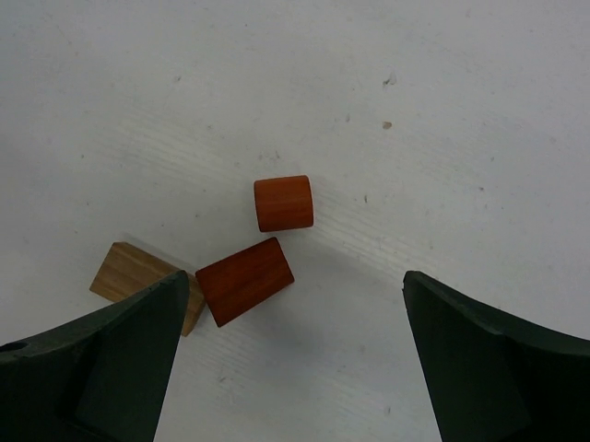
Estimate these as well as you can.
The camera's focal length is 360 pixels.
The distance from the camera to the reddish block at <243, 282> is 19.0 cm.
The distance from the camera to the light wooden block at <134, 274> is 18.7 cm.
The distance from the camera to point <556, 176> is 22.3 cm.
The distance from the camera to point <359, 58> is 21.3 cm.
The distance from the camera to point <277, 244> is 20.1 cm.
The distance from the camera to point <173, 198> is 20.4 cm.
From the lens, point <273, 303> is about 21.1 cm away.
